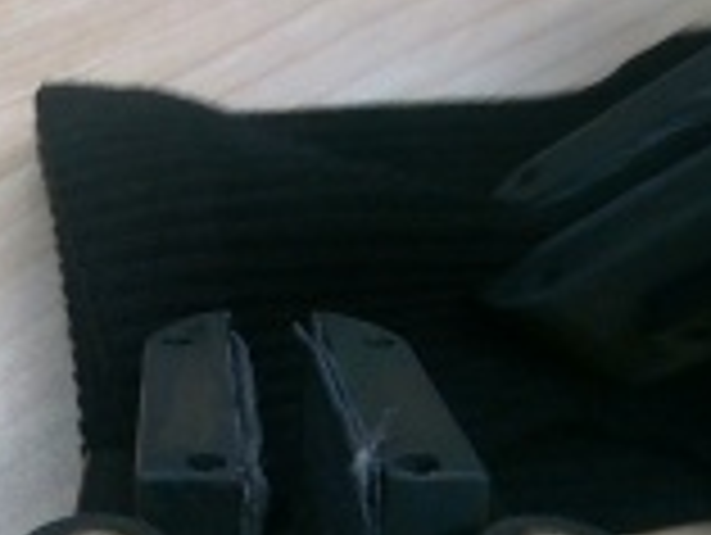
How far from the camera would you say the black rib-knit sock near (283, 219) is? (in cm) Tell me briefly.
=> Roughly 11.4 centimetres.
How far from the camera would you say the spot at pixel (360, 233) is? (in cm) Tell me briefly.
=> Roughly 11.6 centimetres.
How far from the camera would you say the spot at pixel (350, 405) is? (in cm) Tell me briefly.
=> Roughly 8.3 centimetres.
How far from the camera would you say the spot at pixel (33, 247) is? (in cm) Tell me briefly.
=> Roughly 14.1 centimetres.
